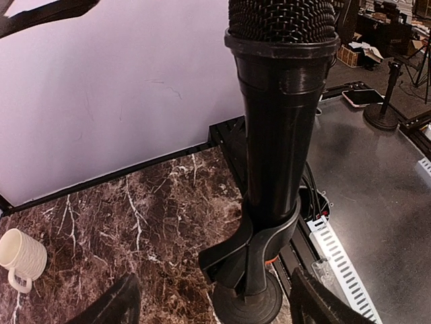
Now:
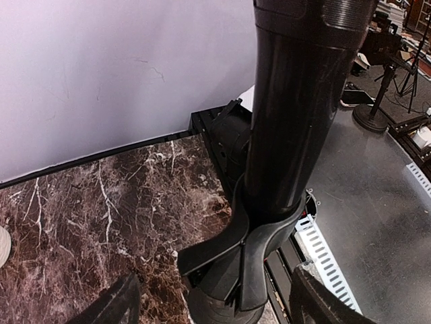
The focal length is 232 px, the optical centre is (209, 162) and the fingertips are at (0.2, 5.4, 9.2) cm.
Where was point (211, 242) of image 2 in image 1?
[223, 244]
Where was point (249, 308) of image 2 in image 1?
[252, 293]
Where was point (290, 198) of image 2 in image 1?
[286, 207]
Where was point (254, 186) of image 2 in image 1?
[254, 200]
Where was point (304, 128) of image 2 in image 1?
[284, 159]
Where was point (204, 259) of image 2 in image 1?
[218, 257]
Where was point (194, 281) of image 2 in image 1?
[212, 274]
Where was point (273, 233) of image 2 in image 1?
[273, 235]
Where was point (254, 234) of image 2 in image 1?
[257, 237]
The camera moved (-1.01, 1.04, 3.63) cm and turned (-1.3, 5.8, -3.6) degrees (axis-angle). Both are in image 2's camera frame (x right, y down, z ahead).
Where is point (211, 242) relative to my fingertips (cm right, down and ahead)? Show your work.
Match in image 1: (223, 244)
Lens distortion: small
Without the rotation = (223, 244) rotated by (1.3, -5.8, 3.6) degrees = (195, 238)
Parallax in x = 195 − 211 = -16 px
Pixels from centre = 195 − 209 = -14 px
Depth = (focal length × move right − pixels from centre × move ahead) ÷ parallax = (232 × (-1.01) − (-14) × 3.63) ÷ (-16) = (-234.32 − (-50.82)) ÷ (-16) = -183.5 ÷ (-16) = 11.5 cm
Right of the camera ≈ 0.1 cm
Down from the camera ≈ 4.1 cm
From the fingertips = (right, down, depth) − fingertips = (0.1, 4.1, 11.5) − (0.2, 5.4, 9.2) = (-0.1, -1.3, 2.3) cm
Between the fingers? no
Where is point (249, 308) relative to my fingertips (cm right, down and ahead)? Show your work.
Match in image 1: (252, 293)
Lens distortion: noticeable, but triangulation still works here
Without the rotation = (252, 293) rotated by (1.3, -5.8, 3.6) degrees = (220, 286)
Parallax in x = 220 − 249 = -29 px
Pixels from centre = 220 − 209 = 11 px
Depth = (focal length × move right − pixels from centre × move ahead) ÷ parallax = (232 × (-1.01) − 11 × 3.63) ÷ (-29) = (-234.32 − 39.93) ÷ (-29) = -274.25 ÷ (-29) = 9.5 cm
Right of the camera ≈ 1.9 cm
Down from the camera ≈ 6.9 cm
From the fingertips = (right, down, depth) − fingertips = (1.9, 6.9, 9.5) − (0.2, 5.4, 9.2) = (1.7, 1.5, 0.3) cm
Between the fingers? maybe
